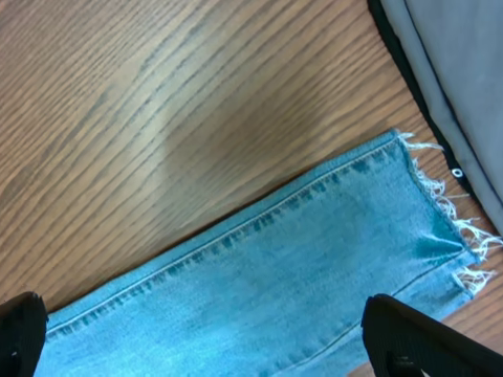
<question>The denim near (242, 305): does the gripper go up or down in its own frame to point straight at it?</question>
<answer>down</answer>
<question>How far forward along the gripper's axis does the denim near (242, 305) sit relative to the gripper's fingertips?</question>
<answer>15.8 centimeters</answer>
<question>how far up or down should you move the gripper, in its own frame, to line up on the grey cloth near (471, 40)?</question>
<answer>up: 6.7 centimeters</answer>
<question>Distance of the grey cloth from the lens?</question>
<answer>23.0 centimeters</answer>
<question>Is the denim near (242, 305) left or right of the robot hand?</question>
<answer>right</answer>
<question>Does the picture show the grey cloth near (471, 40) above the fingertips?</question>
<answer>yes</answer>
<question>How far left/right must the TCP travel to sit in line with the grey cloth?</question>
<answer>right: 18.1 centimeters</answer>
